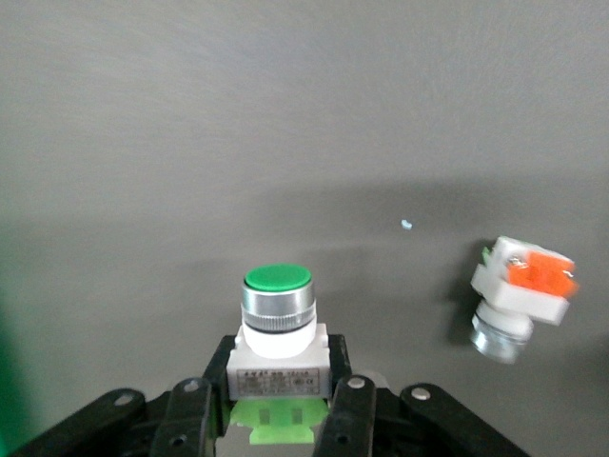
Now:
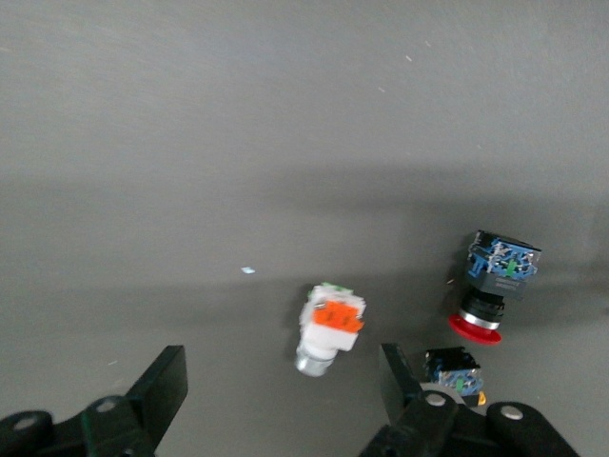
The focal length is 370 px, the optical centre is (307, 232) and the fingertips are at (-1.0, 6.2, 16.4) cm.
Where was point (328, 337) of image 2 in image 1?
[526, 303]
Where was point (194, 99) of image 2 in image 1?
out of view
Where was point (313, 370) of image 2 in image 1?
[500, 352]
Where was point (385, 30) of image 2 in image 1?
out of view
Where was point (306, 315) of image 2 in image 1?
[490, 277]
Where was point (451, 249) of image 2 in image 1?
out of view
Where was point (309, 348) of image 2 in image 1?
[495, 322]
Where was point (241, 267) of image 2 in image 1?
[399, 219]
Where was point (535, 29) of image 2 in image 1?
out of view
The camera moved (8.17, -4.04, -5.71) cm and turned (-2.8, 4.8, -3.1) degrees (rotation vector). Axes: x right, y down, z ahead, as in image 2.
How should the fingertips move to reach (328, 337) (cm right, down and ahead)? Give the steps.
In image 1: (526, 303)
Lens distortion: small
Without the rotation = (526, 303) rotated by (2.8, -4.8, 3.1) degrees = (481, 292)
Disparity in x = 481 − 328 = 153 px
Pixels from centre = 481 − 307 = 174 px
Depth = (focal length × move right − pixels from centre × move ahead) / disparity = (370 × 8.17 − 174 × (-5.71)) / 153 = (3022.9 − (-993.54)) / 153 = 4016.44 / 153 = 26.3 cm
Right of the camera = (x − centre x) × depth / focal length = (328 − 307) × 26.3 / 370 = 1.5 cm
Down from the camera = (y − centre y) × depth / focal length = (337 − 232) × 26.3 / 370 = 7.5 cm
Offset = (right, down, depth) − fingertips = (1.5, 7.5, 26.3) − (-1.0, 6.2, 16.4) = (2.5, 1.3, 9.9) cm
Between the fingers? no
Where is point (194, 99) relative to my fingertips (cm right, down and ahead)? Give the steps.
In image 1: out of view, so can't triangulate
Depth by eye ≈ 23.2 cm
Right of the camera = (x − centre x) × depth / focal length = (194 − 307) × 23.2 / 370 = -7.1 cm
Down from the camera = (y − centre y) × depth / focal length = (99 − 232) × 23.2 / 370 = -8.3 cm
Offset = (right, down, depth) − fingertips = (-7.1, -8.3, 23.2) − (-1.0, 6.2, 16.4) = (-6.1, -14.5, 6.8) cm
Between the fingers? no
